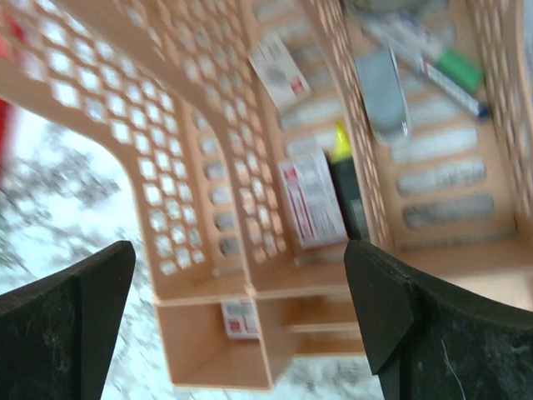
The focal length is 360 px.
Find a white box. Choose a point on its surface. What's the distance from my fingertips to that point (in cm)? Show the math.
Where the fingertips would meet: pixel (240, 247), depth ≈ 14.9 cm
White box: pixel (306, 179), depth ≈ 27.9 cm
Forward = object depth - fingertip depth = 27.9 - 14.9 = 13.0 cm
Right of the fingertips ≈ 4.5 cm
Down from the fingertips ≈ -3.6 cm
Distance = √(forward² + right² + down²) = √(13.0² + 4.5² + (-3.6)²) = 14.2 cm
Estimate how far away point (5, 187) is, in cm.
47.3
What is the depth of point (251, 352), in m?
0.283
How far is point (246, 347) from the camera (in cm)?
29.4
